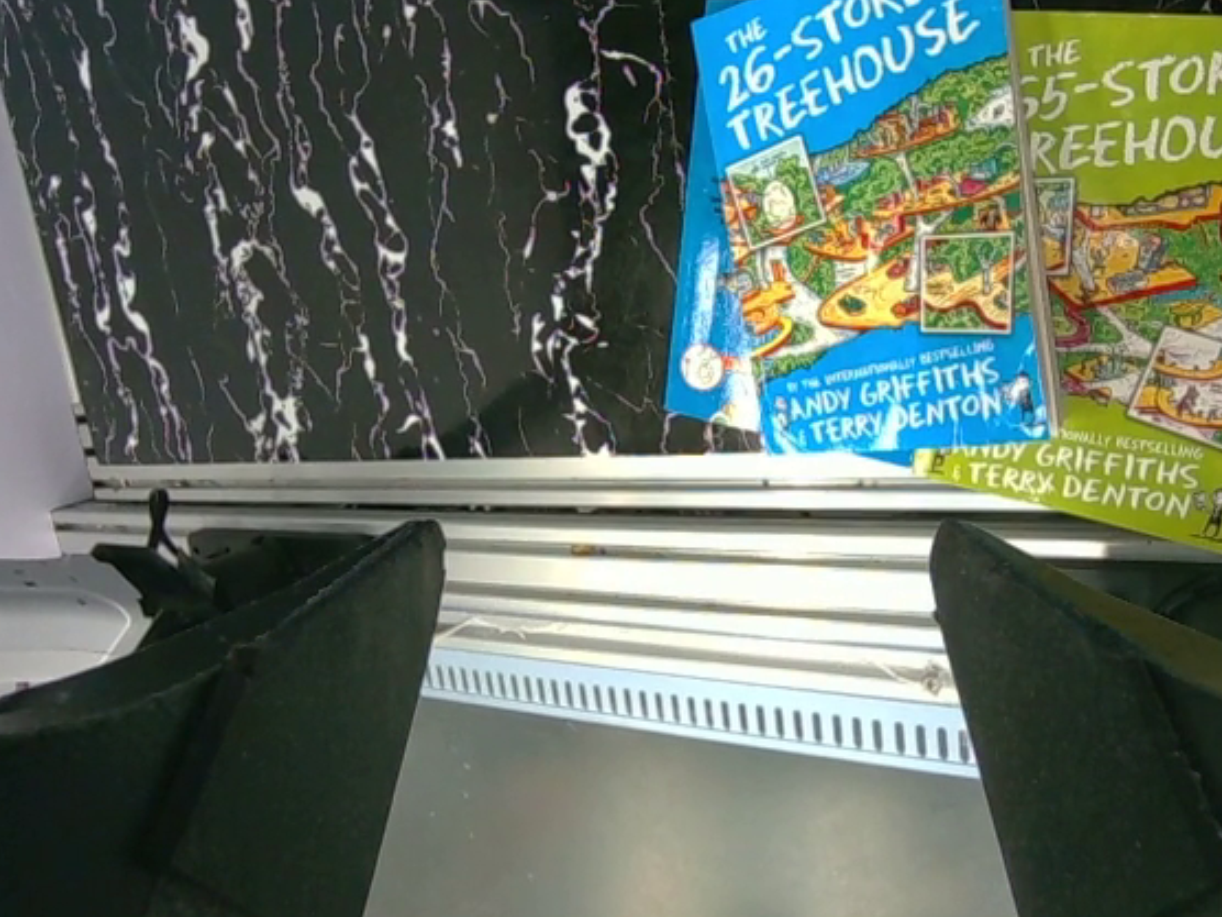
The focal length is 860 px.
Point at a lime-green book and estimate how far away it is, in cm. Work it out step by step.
Location: (1185, 137)
Edges: (1073, 514), (1202, 16)
Size in pixels = sqrt((1202 - 1073)^2 + (514 - 16)^2) = 514 px
Real size: about 19.5 cm
Distance from the camera = focal length * real size / size in pixels = 860 * 19.5 / 514 = 32.6 cm
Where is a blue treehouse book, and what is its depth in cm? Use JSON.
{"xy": [858, 185], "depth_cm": 35.4}
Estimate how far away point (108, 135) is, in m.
0.631
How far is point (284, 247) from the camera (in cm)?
57.5
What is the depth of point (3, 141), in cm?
69.1
